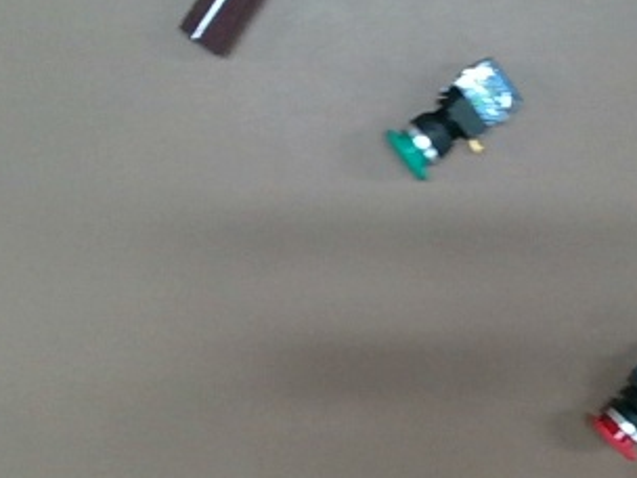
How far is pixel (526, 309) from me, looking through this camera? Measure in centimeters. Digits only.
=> 51.9
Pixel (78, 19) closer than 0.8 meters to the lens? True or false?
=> true
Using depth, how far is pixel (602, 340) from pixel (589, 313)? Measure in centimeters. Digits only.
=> 2.1
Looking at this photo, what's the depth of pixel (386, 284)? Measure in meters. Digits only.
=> 0.524
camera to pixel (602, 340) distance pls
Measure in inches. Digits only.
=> 20.4
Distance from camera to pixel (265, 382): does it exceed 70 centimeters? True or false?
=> false
